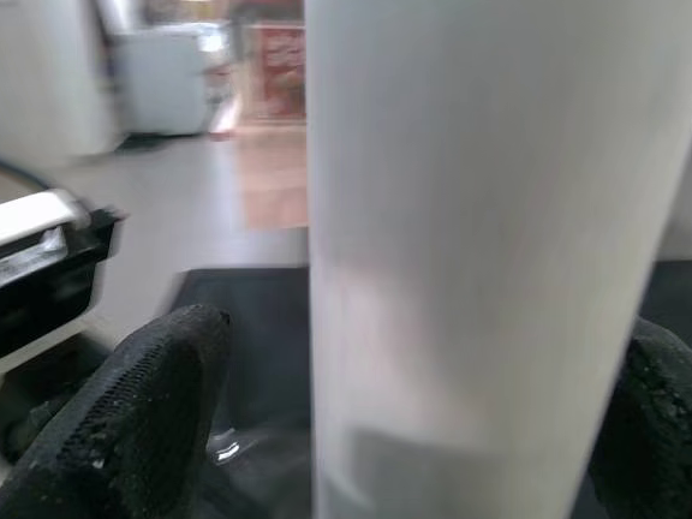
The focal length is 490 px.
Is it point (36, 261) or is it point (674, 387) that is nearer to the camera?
point (674, 387)

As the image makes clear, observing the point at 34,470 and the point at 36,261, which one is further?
the point at 36,261

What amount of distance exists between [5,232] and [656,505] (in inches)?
6.53

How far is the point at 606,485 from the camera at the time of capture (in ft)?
0.244

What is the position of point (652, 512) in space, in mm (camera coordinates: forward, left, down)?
(66, -42, 35)

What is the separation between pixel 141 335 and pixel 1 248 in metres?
0.092

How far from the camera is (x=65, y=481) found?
2.23 inches

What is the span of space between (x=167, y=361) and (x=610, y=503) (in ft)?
0.231

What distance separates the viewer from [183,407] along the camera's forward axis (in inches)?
2.83

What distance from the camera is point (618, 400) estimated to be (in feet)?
0.238

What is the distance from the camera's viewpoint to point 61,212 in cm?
15.2

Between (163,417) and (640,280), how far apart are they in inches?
2.47

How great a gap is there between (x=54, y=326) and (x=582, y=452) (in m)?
0.167

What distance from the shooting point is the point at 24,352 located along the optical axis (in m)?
0.162

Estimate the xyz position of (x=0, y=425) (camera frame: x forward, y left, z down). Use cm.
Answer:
(16.2, 11.6, 5.6)

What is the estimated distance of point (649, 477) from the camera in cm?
6.7

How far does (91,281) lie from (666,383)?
16.5cm

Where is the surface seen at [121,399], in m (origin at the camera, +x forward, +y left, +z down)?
(0.064, 0.030, 0.018)

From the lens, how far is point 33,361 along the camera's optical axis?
166mm

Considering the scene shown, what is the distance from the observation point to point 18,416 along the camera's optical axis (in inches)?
6.25
